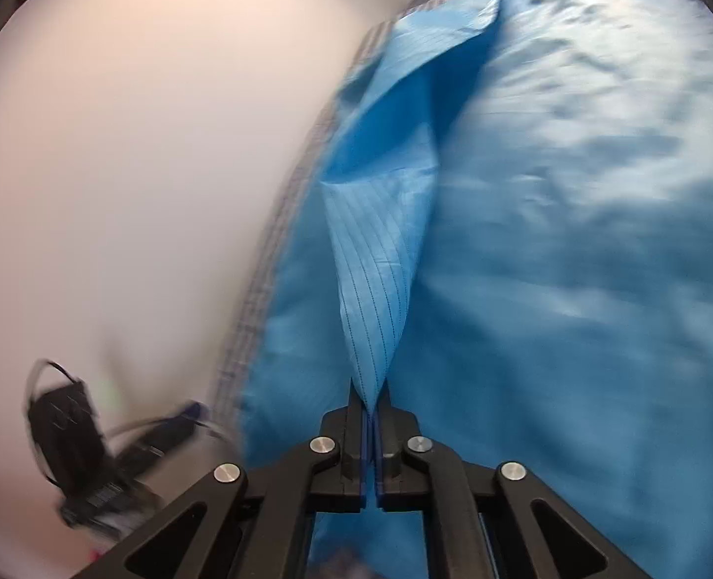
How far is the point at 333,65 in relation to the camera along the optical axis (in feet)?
1.499

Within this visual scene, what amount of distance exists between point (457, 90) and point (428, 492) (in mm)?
231

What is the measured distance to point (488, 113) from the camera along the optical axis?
0.488 feet

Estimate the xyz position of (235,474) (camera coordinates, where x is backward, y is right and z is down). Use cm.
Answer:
(-6.3, -3.2, 4.8)

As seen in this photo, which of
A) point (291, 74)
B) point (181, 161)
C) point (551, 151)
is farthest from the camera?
point (291, 74)

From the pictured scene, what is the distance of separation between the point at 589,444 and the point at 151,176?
491 mm

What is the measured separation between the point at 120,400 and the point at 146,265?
0.704 ft

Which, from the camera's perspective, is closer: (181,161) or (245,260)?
(181,161)

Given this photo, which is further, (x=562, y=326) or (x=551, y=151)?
(x=551, y=151)

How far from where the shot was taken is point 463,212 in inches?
5.48

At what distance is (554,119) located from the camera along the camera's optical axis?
113 millimetres

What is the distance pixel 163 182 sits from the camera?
342mm

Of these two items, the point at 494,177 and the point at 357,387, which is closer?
the point at 357,387

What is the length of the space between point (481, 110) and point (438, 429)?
0.594 feet

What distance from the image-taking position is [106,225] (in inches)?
11.82

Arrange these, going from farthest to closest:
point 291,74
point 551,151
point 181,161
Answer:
point 291,74
point 181,161
point 551,151

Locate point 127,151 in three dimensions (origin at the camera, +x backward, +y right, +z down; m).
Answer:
(-0.296, -0.314, -0.195)

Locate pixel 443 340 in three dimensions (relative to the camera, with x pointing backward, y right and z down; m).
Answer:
(-0.125, 0.037, 0.022)

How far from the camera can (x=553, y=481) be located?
0.229 ft

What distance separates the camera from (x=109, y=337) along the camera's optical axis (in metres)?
0.323

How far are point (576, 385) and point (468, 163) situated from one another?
0.401ft

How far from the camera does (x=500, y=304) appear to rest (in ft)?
0.356

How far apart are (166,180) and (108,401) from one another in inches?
13.46
